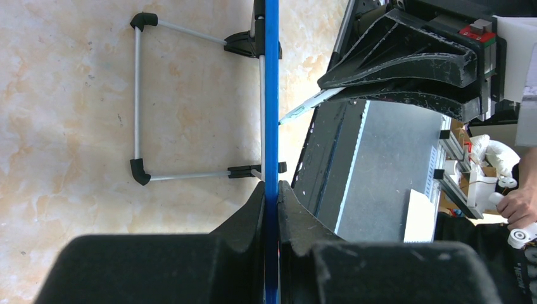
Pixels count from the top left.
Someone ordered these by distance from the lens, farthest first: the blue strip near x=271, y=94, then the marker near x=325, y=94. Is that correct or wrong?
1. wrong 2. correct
1
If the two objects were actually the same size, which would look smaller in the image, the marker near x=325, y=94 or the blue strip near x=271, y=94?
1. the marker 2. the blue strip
1
